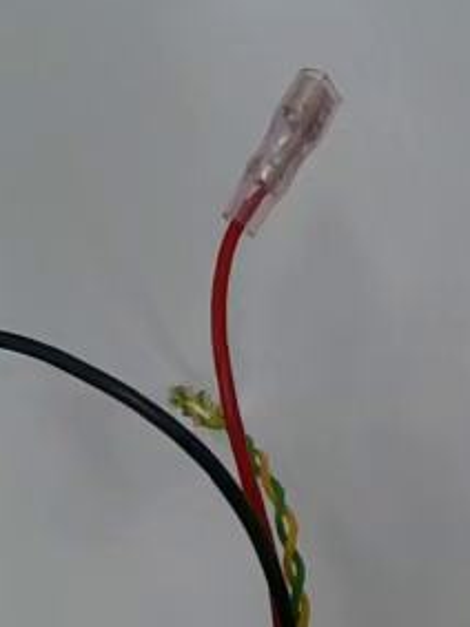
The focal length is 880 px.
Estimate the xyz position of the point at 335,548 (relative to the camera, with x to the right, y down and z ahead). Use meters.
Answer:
(0.021, 0.048, 0.182)

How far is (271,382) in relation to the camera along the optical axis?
0.176m

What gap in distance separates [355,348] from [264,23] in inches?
2.53

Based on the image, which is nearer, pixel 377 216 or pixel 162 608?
pixel 377 216

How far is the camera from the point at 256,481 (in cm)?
18.1

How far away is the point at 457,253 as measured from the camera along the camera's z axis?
16.3 centimetres

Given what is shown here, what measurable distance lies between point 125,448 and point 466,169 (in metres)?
0.089

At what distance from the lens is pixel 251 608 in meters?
0.188

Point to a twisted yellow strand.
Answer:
(291, 541)

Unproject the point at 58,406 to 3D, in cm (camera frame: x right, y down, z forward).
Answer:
(-3.6, 1.9, 18.6)

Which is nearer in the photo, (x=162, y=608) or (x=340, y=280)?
(x=340, y=280)

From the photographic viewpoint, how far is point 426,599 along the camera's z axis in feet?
0.592

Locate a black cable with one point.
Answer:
(118, 391)

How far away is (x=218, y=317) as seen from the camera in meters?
0.173

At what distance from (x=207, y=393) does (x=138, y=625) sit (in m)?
0.056

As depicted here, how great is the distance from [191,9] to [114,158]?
0.105 feet

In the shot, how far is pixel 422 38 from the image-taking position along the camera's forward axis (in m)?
0.156

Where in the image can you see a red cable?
(225, 322)

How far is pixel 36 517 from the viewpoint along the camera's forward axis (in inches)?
7.60
